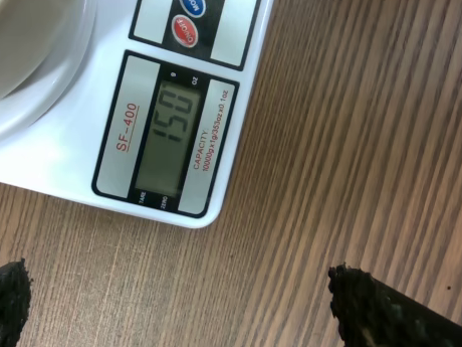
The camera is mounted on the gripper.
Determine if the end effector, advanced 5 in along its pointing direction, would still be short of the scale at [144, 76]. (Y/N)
N
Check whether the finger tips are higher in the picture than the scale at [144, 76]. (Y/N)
N
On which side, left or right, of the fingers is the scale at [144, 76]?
left
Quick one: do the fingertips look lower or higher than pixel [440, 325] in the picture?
higher
